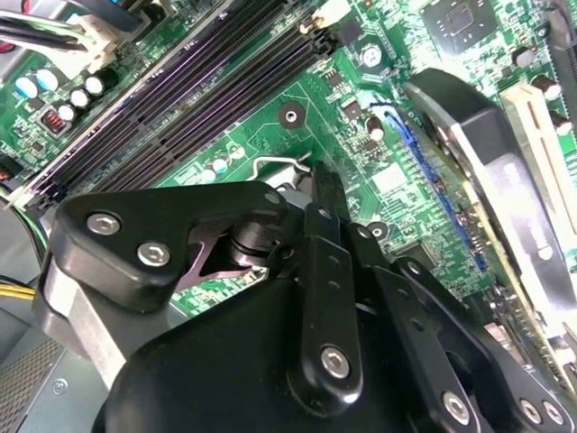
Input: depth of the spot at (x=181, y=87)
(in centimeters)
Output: 14.1 centimeters.
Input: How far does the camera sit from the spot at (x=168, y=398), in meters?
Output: 0.053 meters.
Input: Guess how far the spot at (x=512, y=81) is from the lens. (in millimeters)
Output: 143 millimeters.
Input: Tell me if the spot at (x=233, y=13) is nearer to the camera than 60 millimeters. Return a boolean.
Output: False
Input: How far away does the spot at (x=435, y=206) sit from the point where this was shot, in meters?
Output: 0.177 meters.
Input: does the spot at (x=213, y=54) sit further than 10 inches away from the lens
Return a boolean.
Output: False
